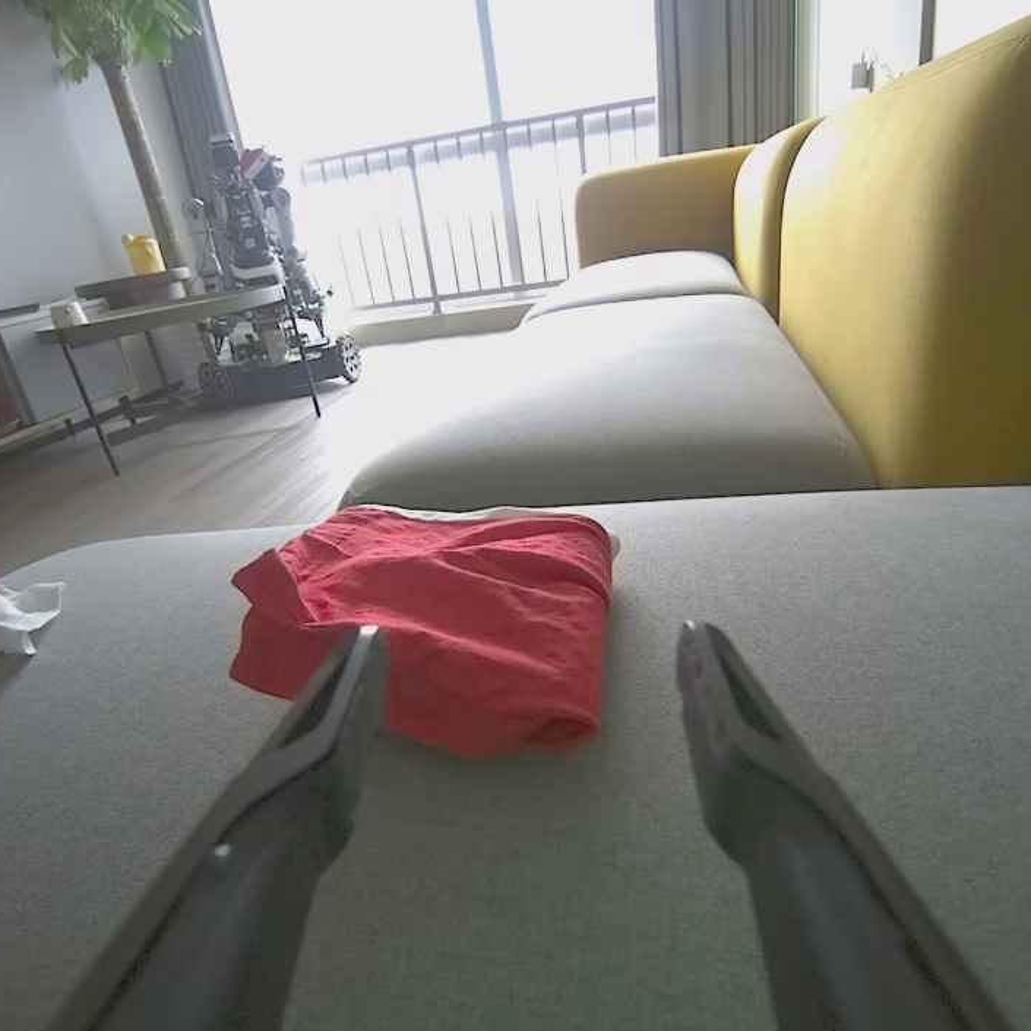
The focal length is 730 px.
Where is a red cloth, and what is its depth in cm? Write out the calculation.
Location: (483, 590)
Opposite edges: (243, 625), (603, 640)
Size in pixels = sqrt((603 - 243)^2 + (640 - 625)^2) = 360 px
True size: about 14.8 cm
Distance from the camera = focal length * true size / size in pixels = 730 * 14.8 / 360 = 30.0 cm
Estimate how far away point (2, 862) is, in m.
0.284
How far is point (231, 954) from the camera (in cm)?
6.1
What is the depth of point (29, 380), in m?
2.257
